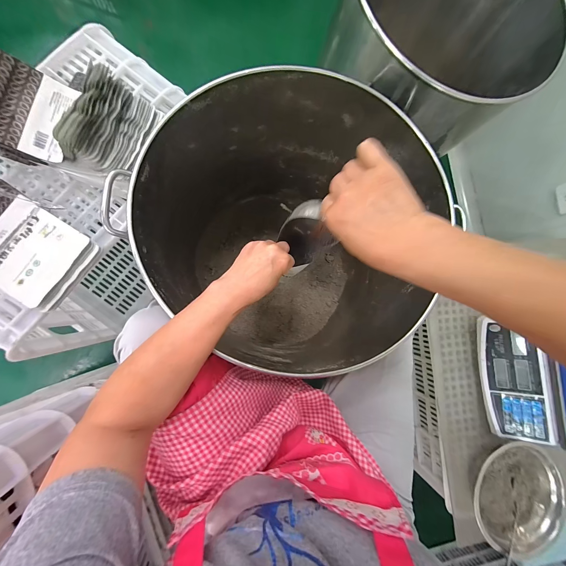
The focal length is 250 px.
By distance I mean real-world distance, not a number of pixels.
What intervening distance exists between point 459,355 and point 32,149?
3.130 feet

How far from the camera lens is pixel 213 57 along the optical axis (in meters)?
1.074

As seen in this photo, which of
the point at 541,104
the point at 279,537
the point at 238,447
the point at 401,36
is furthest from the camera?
the point at 541,104

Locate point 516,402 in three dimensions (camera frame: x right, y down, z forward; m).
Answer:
(0.516, 0.265, 0.548)

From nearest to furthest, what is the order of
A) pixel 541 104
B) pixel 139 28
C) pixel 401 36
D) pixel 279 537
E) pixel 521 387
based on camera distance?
pixel 279 537 < pixel 521 387 < pixel 401 36 < pixel 541 104 < pixel 139 28

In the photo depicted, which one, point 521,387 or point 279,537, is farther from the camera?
point 521,387

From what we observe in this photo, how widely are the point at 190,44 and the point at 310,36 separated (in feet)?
1.673

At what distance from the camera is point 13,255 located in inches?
15.90

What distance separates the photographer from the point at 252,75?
0.403m

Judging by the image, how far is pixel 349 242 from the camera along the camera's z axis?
242mm

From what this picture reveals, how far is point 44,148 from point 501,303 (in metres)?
0.650

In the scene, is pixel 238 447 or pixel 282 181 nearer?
pixel 238 447

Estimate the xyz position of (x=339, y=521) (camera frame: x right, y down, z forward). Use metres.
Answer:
(0.051, 0.214, 0.222)

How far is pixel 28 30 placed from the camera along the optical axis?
36.58 inches

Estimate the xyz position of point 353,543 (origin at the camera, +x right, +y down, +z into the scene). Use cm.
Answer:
(5.8, 21.5, 20.5)

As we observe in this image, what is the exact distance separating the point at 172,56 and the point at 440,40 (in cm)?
97.6

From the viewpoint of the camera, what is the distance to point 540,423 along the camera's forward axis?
524 millimetres

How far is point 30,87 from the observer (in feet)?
1.336

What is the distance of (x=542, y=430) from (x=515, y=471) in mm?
126

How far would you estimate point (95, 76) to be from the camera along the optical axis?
1.178 ft

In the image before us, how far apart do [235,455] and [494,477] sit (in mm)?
583

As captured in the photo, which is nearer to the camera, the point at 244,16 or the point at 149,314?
the point at 149,314

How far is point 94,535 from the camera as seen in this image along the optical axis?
0.602ft
